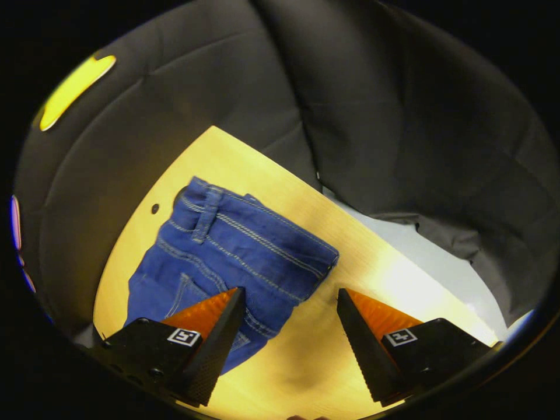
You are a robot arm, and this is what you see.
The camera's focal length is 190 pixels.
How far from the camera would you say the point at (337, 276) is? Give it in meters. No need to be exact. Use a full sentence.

Seen from the camera, the point at (337, 276) lies at a depth of 0.15 meters.

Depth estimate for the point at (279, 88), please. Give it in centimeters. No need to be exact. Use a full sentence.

The point at (279, 88) lies at roughly 33 centimeters from the camera.

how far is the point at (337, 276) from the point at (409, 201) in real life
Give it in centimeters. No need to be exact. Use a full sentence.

As the crow flies, the point at (409, 201) to the point at (337, 276) is 36 centimeters.

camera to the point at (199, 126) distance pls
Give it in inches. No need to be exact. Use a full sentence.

The depth of the point at (199, 126) is 11 inches.

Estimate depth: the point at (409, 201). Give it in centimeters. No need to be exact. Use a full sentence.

From where the picture was taken, the point at (409, 201) is about 38 centimeters away.

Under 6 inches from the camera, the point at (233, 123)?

no

